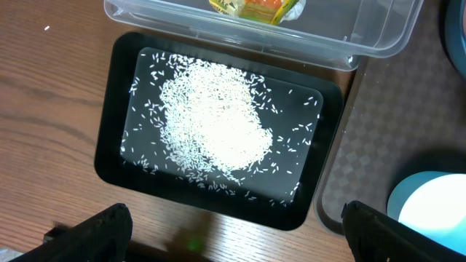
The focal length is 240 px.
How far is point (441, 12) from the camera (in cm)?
28.1
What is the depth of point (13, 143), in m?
0.340
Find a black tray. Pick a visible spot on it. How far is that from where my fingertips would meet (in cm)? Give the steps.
Where the fingertips would meet: pixel (232, 214), depth ≈ 9.5 cm
Black tray: pixel (284, 217), depth ≈ 31.1 cm
Ahead = object depth − fingertip depth = 31.1 − 9.5 = 21.6 cm
Right of the fingertips ≈ 6.6 cm
Down from the fingertips ≈ 8.1 cm
Straight-line distance = √(ahead² + right² + down²) = √(21.6² + 6.6² + 8.1²) = 24.0 cm
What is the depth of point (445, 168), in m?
0.304
